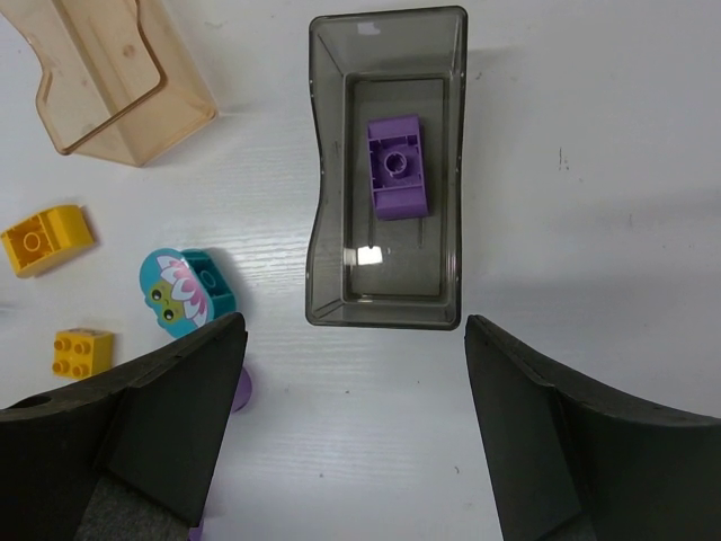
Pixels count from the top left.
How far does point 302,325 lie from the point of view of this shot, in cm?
Looks like 29.9 centimeters.
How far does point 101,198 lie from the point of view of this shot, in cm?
Looks like 32.1 centimeters.
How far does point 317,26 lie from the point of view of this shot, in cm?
Looks like 22.6 centimeters.
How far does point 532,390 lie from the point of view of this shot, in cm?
Looks like 8.7 centimeters.
